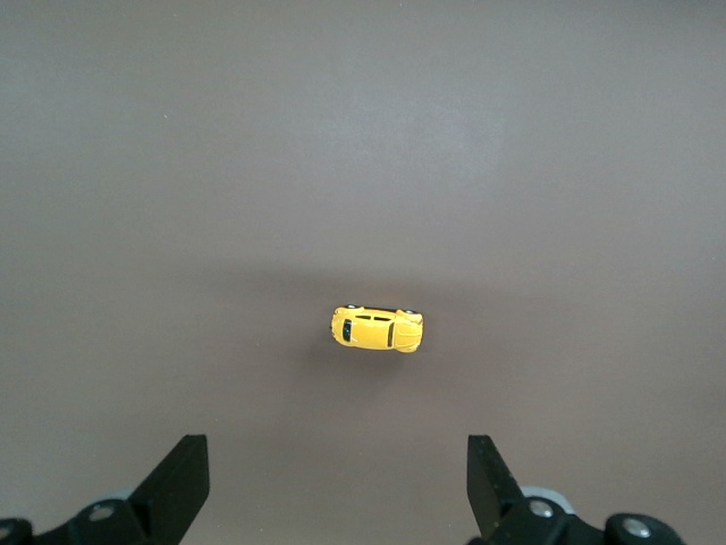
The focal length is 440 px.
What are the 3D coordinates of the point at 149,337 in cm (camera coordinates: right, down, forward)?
(-27.1, 7.5, 54.6)

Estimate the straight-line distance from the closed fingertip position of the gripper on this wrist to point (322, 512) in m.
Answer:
0.483

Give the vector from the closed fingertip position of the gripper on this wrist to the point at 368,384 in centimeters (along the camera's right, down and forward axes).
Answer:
(1.2, 7.0, 37.9)

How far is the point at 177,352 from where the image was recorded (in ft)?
1.798

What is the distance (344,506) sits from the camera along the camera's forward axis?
0.573 m

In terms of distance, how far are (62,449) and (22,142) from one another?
391 mm

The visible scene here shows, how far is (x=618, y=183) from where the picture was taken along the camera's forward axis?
19.22 inches

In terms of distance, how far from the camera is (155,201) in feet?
1.695

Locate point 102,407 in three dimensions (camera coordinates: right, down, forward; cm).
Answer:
(-34.2, 16.8, 56.6)

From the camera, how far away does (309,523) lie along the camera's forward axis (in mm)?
580

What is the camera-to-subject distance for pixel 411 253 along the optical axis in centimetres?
51.3

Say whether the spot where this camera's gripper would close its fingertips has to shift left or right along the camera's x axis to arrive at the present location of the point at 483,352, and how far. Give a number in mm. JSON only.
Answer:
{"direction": "right", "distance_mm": 152}

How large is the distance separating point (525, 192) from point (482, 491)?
42.0cm

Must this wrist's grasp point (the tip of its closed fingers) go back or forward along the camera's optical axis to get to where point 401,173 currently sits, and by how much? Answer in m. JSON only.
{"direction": "forward", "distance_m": 0.333}

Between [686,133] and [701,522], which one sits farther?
[701,522]

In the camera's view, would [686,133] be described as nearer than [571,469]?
Yes

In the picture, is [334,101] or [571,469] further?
[571,469]

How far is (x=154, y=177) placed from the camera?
0.512 metres

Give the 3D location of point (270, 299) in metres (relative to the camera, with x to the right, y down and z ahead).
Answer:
(-0.116, 0.026, 0.531)

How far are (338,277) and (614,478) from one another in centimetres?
42.9

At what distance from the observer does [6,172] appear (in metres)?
0.518

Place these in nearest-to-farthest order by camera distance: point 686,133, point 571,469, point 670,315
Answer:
point 686,133 → point 670,315 → point 571,469

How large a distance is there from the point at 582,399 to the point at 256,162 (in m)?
0.480

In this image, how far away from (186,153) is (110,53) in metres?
0.136

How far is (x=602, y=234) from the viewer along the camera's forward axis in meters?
0.499

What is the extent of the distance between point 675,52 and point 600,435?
1.450 feet

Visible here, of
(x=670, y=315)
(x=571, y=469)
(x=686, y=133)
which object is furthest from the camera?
(x=571, y=469)
